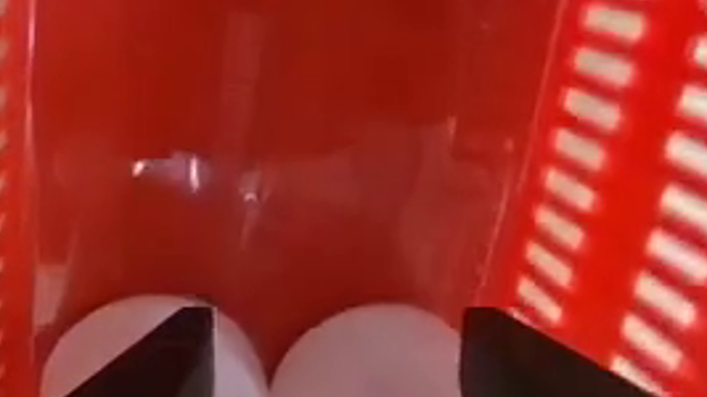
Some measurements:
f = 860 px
Question: How far back from the lens is point 422,260, in cm?
Answer: 16.2

Question: How far from point 191,258 is point 395,43, in cm?
Answer: 5.1

Question: how far away is point 533,146 from point 597,321
Report lengths in cm.
Answer: 3.3

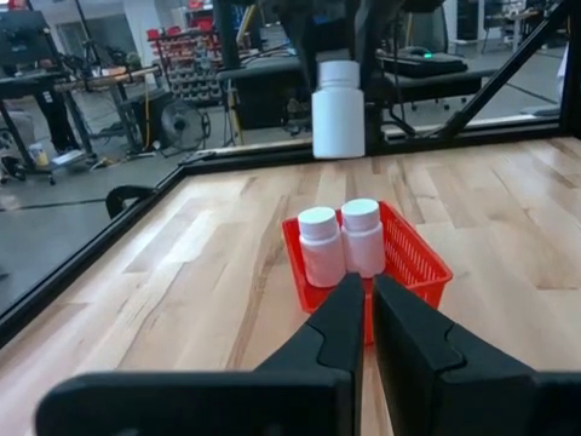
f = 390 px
Question: How far back from the lens is point 90,90, in cm?
Answer: 362.8

Question: How far from point 437,234 is point 381,245, in cm?
Answer: 10.4

Question: how far away is point 90,90 from point 119,121
Report lengths in cm.
Answer: 33.4

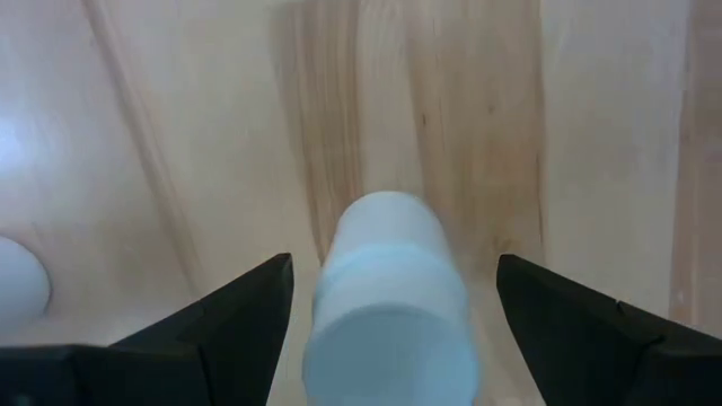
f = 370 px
Question: How far back from the lens is point 591,372, in cm?
Answer: 6.9

Question: How far from point 492,232 is point 600,181, in cm?
Answer: 5.4

Question: how far away is point 461,389 from point 463,352
Report lengths in cm.
Answer: 0.8

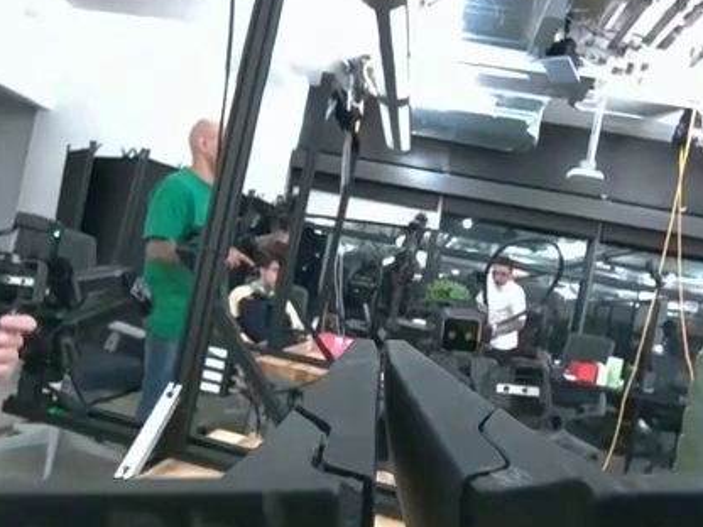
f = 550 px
Question: How far back from the lens is point 668,24, in cm?
Answer: 330.2

Question: How far from point 301,364 is point 147,122, in cm?
Answer: 314.5

Question: how far away is point 668,24 from point 201,46
Report lengths in cm.
Answer: 320.6

